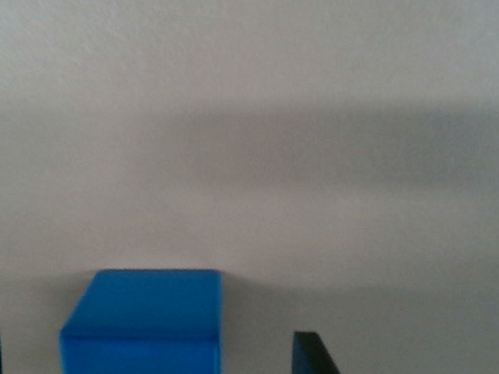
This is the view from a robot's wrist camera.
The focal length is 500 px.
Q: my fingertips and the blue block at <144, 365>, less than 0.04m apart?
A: yes
